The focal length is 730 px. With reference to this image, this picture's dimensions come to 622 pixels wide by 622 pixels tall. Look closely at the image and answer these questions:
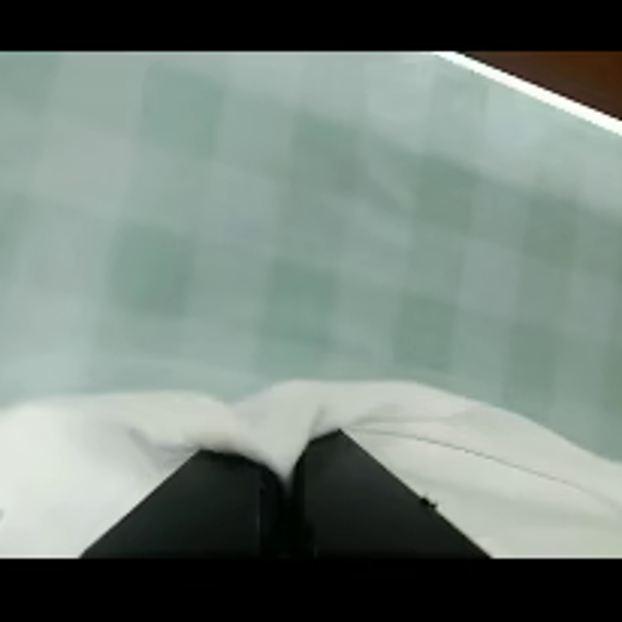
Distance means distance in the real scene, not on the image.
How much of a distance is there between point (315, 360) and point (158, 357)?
0.080 metres

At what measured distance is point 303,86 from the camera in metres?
0.375

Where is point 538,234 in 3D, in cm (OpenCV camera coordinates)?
(13.3, -4.5, 42.7)

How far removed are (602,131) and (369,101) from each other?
0.531 ft

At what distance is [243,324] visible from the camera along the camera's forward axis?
0.357 m

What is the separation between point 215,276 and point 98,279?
5.6 centimetres

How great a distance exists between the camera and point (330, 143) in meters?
0.379

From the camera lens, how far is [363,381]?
0.382 meters

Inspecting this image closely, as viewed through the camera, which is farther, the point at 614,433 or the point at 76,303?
the point at 614,433

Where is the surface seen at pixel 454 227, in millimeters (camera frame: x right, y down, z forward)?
(79, -46, 404)

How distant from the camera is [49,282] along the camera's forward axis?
0.323 m

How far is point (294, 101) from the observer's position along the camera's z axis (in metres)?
0.372

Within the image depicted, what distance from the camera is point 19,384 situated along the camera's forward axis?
0.315m

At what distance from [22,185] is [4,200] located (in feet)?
0.034

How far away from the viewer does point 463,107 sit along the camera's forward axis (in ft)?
1.355

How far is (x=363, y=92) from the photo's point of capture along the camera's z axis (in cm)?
38.8

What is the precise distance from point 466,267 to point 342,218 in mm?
79

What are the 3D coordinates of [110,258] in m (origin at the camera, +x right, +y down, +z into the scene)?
(-0.092, -0.024, 0.332)
